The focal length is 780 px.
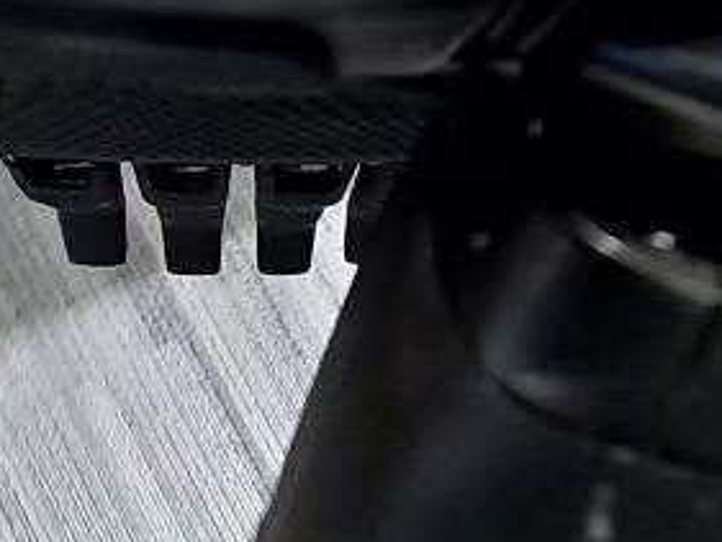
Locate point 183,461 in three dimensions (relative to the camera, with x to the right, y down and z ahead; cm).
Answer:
(-14.0, 15.2, 59.5)

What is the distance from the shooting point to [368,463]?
6.3cm

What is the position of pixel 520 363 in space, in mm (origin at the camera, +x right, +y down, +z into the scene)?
(11, 7, 56)

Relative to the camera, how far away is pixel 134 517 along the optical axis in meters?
0.570

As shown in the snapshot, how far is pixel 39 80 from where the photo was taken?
6.5cm

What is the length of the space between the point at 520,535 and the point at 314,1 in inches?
1.61

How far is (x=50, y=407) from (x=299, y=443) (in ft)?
1.867

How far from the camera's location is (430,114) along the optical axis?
0.226 ft

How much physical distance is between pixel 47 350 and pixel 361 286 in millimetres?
588

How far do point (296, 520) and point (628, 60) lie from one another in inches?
1.83

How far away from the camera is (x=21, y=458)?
56.4cm

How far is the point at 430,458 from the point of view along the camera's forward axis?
60mm

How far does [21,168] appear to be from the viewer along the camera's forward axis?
0.117 meters

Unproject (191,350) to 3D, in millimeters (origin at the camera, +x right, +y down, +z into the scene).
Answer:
(-140, 67, 627)

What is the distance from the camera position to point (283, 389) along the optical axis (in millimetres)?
637

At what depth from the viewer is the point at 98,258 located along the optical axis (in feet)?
0.547

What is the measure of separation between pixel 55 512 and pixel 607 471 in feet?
1.922
